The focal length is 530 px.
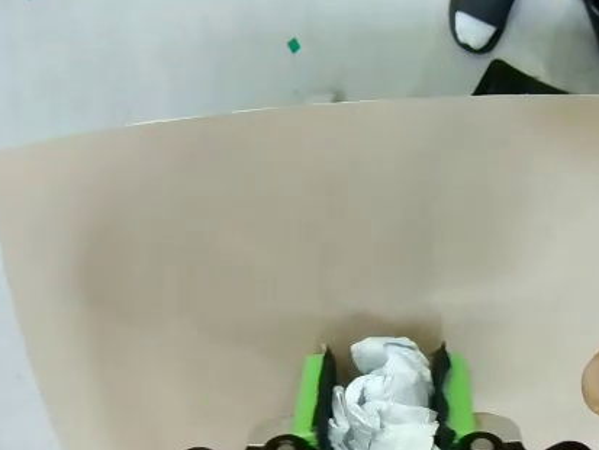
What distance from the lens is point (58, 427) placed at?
16.9 centimetres

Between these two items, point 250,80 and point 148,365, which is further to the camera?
point 250,80

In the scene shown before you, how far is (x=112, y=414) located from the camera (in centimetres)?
16.6

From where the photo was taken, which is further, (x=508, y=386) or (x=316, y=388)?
(x=508, y=386)

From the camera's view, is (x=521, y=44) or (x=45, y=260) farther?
(x=521, y=44)

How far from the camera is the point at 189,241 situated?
15.0 centimetres

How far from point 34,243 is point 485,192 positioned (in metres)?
0.138

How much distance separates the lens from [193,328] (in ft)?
0.513

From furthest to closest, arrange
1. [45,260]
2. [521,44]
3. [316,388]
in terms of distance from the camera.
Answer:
[521,44] → [45,260] → [316,388]

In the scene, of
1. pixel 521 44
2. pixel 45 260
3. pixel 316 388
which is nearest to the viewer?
pixel 316 388

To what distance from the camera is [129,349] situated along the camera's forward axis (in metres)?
0.160

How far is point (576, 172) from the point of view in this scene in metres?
0.140

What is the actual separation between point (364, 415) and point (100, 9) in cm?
105.3

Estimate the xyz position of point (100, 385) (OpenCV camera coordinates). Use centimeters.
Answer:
(-6.8, 5.3, 16.3)

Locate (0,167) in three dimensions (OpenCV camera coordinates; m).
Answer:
(-0.095, -0.019, 0.148)

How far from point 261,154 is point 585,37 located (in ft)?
3.220

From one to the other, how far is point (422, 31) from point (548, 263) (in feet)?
2.921

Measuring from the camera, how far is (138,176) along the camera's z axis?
147 mm

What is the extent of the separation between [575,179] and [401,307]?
65 millimetres

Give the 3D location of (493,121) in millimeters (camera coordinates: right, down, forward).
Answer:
(54, -29, 138)

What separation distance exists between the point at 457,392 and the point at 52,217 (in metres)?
0.127

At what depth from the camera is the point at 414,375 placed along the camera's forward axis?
0.141 meters

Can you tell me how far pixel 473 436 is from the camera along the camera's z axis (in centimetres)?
10.3
